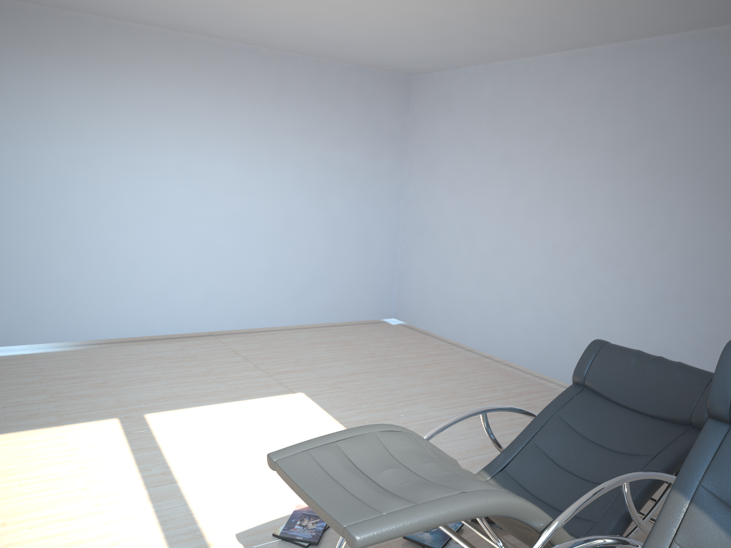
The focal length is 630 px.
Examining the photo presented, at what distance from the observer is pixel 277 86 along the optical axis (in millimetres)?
6497

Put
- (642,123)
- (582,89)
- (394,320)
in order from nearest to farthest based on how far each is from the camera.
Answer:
1. (642,123)
2. (582,89)
3. (394,320)

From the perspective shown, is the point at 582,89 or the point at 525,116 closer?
the point at 582,89

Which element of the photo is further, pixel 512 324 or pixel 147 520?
pixel 512 324

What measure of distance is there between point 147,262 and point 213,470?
9.88 ft

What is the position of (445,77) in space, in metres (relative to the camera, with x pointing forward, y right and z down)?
(6.91, 0.87, -2.15)

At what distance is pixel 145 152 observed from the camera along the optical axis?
5897mm

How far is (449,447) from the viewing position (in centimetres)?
417

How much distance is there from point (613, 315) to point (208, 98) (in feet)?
13.8

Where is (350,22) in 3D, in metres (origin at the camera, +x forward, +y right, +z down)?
(5.08, -0.12, -2.02)

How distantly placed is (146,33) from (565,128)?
12.6 feet

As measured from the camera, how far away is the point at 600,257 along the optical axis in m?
5.30

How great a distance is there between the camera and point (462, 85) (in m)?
6.68

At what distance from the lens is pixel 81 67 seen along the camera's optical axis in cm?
549

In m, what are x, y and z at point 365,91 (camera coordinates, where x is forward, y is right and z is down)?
(7.07, 0.00, -2.04)

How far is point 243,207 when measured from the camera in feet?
21.4

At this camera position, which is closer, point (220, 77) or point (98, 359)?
point (98, 359)

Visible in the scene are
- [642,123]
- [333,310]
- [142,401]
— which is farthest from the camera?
[333,310]

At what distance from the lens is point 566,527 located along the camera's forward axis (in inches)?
101

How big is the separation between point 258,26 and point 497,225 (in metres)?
2.90

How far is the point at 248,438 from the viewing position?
4074 millimetres

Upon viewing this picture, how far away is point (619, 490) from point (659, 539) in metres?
0.64

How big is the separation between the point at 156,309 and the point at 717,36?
17.2 feet
